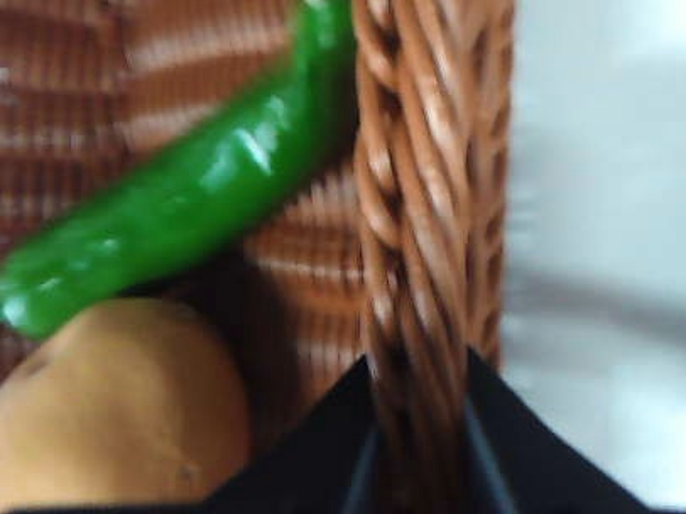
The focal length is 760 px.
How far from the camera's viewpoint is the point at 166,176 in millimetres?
188

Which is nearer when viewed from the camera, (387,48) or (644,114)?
(387,48)

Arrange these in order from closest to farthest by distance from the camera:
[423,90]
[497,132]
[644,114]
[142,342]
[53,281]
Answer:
[423,90] < [497,132] < [644,114] < [142,342] < [53,281]

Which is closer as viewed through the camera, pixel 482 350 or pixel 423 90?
pixel 423 90

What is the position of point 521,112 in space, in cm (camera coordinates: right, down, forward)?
(4.2, -3.4, 17.7)

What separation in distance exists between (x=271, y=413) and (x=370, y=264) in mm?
112

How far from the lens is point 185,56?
22.3 cm

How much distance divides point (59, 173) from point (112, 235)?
0.056m

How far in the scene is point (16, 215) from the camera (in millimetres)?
234

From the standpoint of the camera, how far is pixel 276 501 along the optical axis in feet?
0.272

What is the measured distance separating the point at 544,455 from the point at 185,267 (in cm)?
12.8

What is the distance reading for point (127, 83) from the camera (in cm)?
24.3

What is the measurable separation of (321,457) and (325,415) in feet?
0.038

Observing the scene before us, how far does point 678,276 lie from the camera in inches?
6.16

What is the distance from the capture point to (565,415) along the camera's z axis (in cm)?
17.8

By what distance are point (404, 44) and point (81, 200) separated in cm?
16.4

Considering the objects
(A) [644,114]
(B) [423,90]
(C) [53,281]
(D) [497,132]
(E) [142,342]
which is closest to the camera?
(B) [423,90]

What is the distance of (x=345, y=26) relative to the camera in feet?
0.528

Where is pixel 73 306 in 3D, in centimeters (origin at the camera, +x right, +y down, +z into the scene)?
(-6.7, 1.2, 20.0)

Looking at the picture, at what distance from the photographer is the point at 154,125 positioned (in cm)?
23.4

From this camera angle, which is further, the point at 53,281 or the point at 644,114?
the point at 53,281

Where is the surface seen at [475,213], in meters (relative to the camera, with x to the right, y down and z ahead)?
(0.020, -0.007, 0.116)

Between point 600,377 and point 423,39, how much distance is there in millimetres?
102
